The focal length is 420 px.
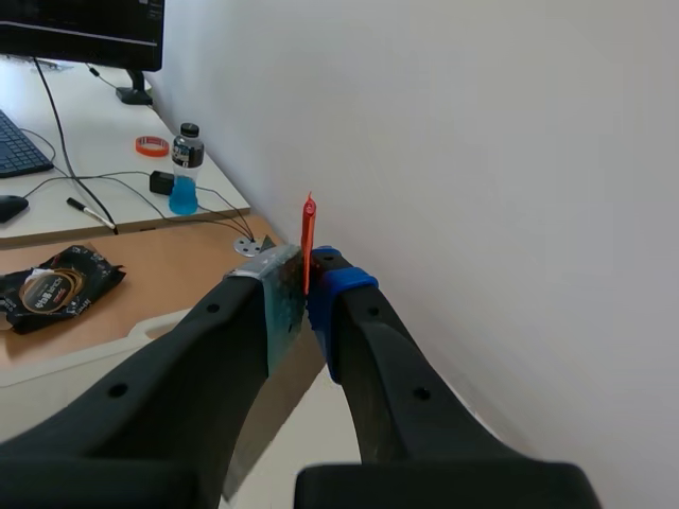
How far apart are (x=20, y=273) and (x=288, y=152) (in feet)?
1.903

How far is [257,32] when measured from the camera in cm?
98.0

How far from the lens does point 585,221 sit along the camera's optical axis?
0.531m

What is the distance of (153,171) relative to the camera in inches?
41.57

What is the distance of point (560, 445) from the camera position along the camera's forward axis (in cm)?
61.5

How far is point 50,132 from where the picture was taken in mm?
1122

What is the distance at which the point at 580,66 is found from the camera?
0.498m

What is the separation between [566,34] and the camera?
0.503 meters

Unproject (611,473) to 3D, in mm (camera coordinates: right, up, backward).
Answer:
(368, -307, -567)

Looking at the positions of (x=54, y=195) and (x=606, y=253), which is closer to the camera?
(x=606, y=253)

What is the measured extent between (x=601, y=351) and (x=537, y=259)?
14.6 cm

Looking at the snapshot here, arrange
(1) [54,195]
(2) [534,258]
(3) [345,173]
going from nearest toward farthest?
(2) [534,258], (3) [345,173], (1) [54,195]

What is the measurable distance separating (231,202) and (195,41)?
20.19 inches

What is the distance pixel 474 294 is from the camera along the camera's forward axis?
0.678 metres

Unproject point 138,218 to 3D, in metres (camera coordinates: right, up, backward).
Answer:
(-0.481, 0.077, -0.959)

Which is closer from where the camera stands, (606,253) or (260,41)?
(606,253)

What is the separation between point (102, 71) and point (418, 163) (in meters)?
1.396

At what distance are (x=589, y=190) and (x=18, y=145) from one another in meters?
1.231

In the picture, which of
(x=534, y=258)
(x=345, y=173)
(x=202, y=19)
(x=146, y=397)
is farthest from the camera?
(x=202, y=19)

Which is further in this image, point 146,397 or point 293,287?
point 293,287

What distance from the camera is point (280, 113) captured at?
0.977 m

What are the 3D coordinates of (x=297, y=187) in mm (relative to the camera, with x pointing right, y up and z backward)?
(-114, 153, -986)

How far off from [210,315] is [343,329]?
0.102 feet
